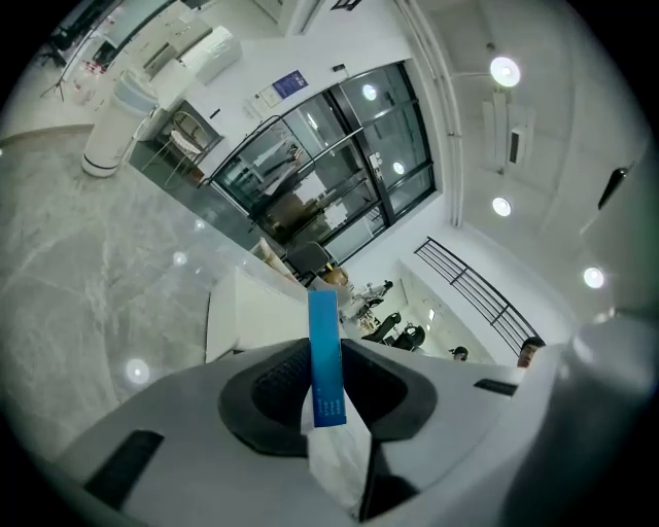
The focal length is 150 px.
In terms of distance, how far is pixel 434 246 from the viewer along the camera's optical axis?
4.25 meters

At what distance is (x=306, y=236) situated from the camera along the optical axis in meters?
3.37

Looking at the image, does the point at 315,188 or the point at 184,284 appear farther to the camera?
the point at 315,188

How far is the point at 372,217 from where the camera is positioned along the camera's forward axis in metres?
3.76

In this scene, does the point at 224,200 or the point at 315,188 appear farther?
the point at 315,188

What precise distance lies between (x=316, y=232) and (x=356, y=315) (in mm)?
2530

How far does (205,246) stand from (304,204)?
284.0cm

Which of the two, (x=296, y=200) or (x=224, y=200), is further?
(x=296, y=200)

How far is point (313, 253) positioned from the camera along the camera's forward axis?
1.70 meters

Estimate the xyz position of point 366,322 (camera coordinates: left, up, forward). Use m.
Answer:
(-1.426, -2.024, 5.077)

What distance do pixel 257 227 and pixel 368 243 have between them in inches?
109.33

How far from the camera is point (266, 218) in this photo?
2.82m

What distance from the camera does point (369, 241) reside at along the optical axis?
13.495 feet

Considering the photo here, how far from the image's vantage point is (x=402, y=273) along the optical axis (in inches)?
203.11

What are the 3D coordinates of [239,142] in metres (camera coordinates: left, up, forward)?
(1.189, 1.704, 1.677)

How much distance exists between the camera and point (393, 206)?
3762 millimetres

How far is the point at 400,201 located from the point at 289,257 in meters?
3.53

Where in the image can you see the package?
(323, 349)
